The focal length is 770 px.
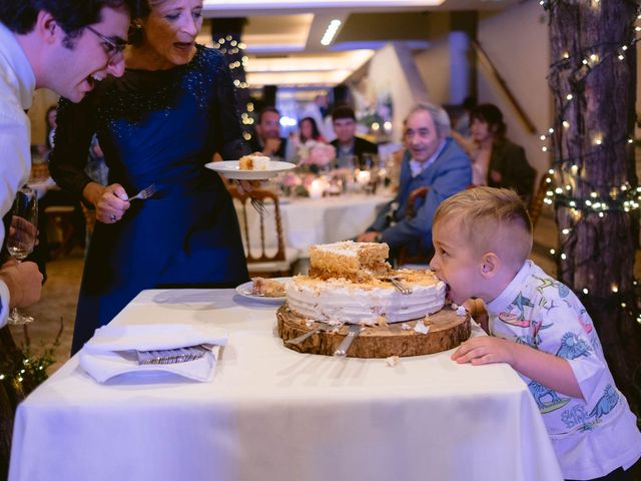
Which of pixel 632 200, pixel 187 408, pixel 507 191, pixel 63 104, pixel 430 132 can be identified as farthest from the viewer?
pixel 430 132

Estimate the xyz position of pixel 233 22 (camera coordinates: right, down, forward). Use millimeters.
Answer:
(-1370, -3445, 12172)

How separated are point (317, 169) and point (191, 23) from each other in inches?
148

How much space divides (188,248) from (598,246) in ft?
5.57

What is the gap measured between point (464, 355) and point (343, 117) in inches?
231

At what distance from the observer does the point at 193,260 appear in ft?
8.65

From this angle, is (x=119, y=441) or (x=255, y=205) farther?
(x=255, y=205)

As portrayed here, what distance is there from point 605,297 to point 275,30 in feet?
40.6

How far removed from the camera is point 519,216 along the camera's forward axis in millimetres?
1817

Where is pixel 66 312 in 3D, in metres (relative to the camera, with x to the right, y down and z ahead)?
(-2.13, 0.60, 6.46)

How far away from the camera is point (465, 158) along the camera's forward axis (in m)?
4.30

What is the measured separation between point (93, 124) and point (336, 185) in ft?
11.6

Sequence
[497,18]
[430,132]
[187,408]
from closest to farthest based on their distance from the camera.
[187,408] < [430,132] < [497,18]

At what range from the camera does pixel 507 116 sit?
11.9 m

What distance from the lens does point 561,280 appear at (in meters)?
3.38

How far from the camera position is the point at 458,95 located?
44.0 ft

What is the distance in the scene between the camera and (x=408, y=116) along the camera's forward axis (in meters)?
4.67

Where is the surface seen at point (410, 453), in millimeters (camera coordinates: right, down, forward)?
(170, 403, 1456)

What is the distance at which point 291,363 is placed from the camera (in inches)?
63.4

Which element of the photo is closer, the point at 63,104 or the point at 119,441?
the point at 119,441

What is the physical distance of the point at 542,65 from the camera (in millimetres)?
10539

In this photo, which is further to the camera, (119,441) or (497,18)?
(497,18)

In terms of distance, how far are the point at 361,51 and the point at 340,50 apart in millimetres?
2093
